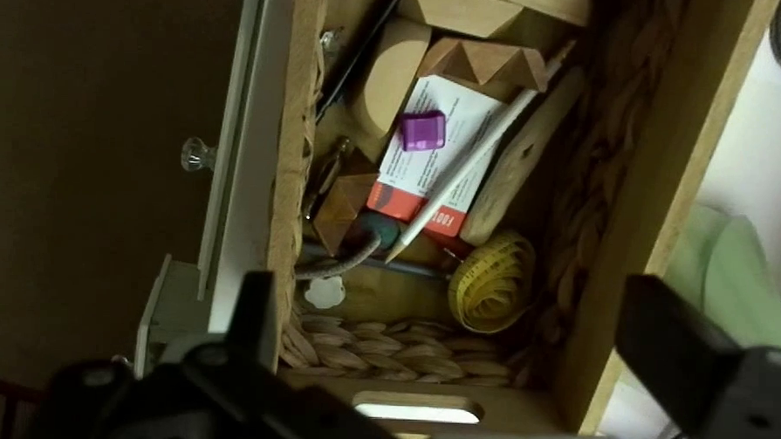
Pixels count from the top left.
Measured side to side, is the rolled yellow tape measure @ (489,287) larger than 4 cm?
yes
Give the depth of the white pencil @ (459,174) relative to the camera.
39.8 cm
From where this photo was taken, how far away is the rolled yellow tape measure @ (489,287)?
42.0 cm
Judging from the image, how far is the rolled yellow tape measure @ (489,287) from the white pencil @ (459,174)?
7.9 cm
